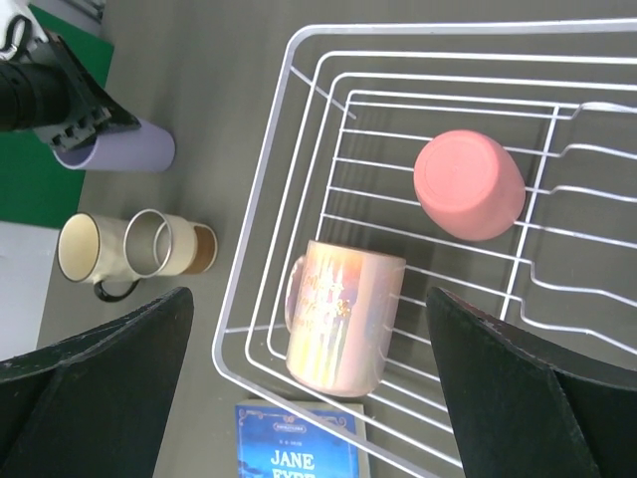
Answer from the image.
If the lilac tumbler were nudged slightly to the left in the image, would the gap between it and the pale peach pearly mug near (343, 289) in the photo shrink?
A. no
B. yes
A.
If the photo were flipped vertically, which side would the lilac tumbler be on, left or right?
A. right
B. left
B.
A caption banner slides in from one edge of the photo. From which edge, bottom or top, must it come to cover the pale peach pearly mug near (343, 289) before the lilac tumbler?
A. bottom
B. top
A.
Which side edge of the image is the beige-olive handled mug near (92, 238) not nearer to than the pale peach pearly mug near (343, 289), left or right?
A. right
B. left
A.
